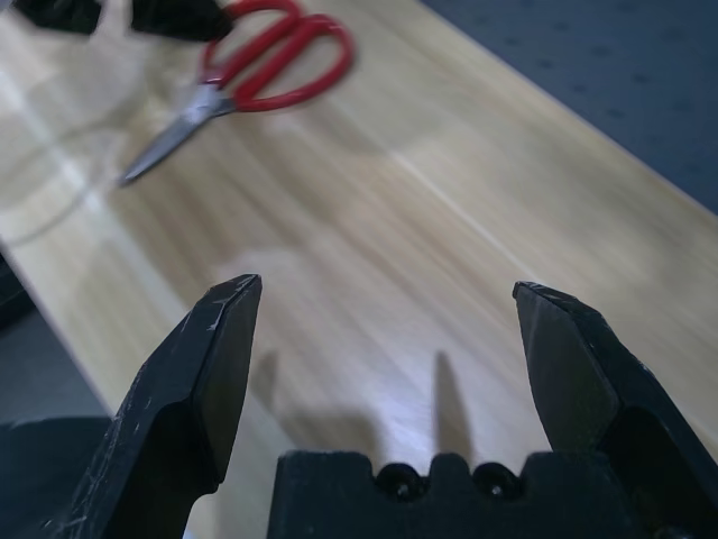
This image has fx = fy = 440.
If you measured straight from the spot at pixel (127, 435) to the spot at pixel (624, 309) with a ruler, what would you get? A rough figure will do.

roughly 9 inches

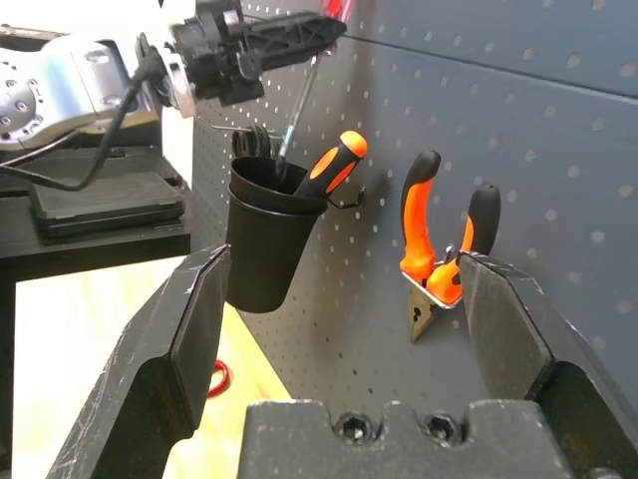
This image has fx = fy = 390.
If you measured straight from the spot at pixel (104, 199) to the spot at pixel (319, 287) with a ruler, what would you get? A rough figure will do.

roughly 31 inches

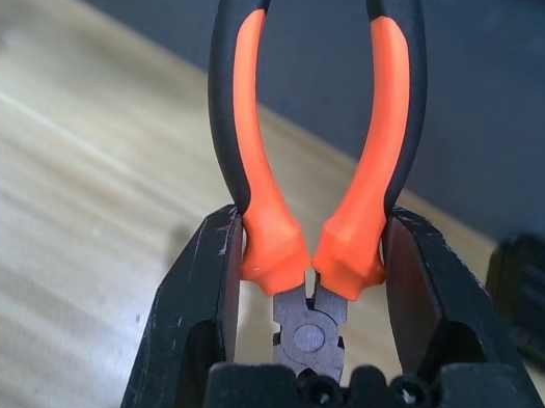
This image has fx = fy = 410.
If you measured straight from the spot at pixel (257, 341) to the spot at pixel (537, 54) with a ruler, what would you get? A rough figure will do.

roughly 8 inches

